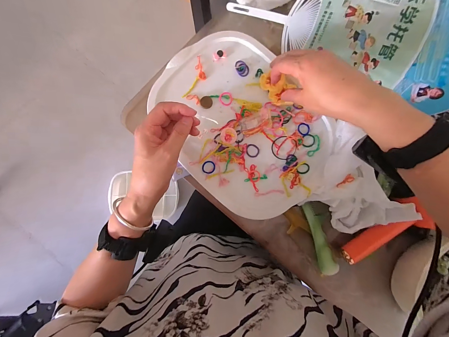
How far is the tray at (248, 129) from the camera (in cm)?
36.2
